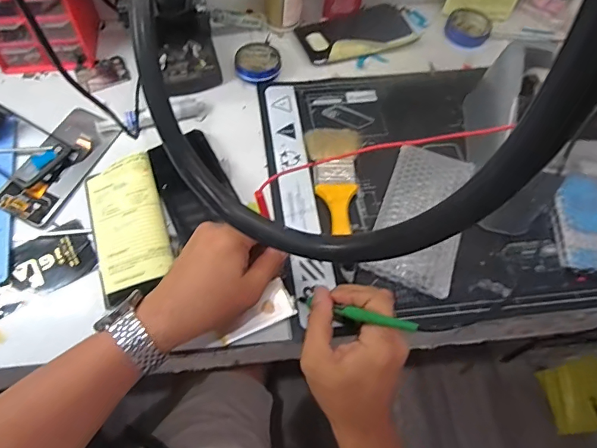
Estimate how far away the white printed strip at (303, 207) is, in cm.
52.8
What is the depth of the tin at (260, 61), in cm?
60.9
